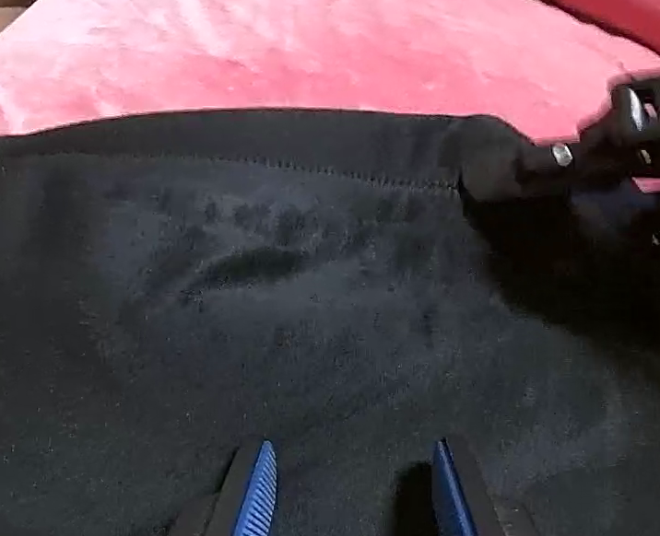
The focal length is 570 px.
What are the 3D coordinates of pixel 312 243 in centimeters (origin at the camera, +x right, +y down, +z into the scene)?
(-0.5, -0.7, 16.1)

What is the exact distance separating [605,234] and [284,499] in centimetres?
14.1

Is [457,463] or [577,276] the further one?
[577,276]

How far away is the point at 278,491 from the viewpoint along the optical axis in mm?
117

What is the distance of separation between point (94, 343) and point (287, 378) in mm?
48

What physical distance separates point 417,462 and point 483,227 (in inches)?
3.26

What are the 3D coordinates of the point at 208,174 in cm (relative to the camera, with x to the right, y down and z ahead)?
(-3.6, -2.8, 16.6)

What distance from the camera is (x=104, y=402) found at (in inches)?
4.72

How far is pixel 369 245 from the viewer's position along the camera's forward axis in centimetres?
16.7

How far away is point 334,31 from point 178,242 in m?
0.245

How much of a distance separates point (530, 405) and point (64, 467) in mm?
119

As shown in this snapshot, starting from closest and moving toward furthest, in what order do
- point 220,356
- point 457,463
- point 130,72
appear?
1. point 457,463
2. point 220,356
3. point 130,72

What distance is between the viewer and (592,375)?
0.509 feet

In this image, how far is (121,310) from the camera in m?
0.135

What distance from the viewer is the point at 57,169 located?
0.157 metres

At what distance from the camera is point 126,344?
5.13 inches

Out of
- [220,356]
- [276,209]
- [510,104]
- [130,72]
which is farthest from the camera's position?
[510,104]

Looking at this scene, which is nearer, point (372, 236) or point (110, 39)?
point (372, 236)

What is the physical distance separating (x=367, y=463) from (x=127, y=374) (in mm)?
60

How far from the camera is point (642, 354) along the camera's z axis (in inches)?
6.46

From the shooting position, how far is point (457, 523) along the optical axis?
87 mm

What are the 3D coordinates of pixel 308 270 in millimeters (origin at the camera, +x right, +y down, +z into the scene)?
(-6, 1, 156)

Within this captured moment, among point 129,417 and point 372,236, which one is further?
point 372,236
